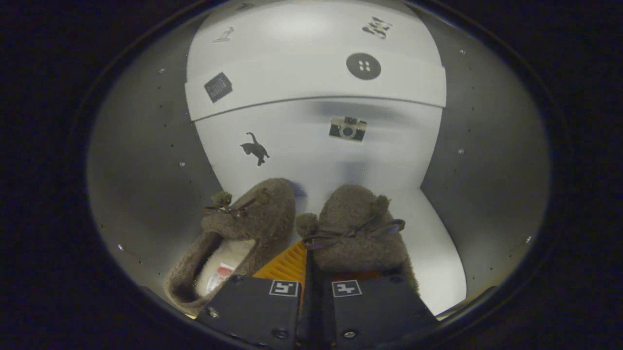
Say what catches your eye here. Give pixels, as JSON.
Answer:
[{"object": "shoe cabinet", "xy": [317, 161]}, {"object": "cat", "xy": [255, 148]}, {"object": "round button", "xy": [363, 66]}]

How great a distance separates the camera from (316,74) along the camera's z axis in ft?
0.446

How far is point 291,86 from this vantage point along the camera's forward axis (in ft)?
0.483

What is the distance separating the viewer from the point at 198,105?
0.150 m

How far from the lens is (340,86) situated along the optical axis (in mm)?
146

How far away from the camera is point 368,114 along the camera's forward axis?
16.9cm

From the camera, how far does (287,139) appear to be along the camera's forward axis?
0.197m

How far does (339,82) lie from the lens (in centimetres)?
14.2
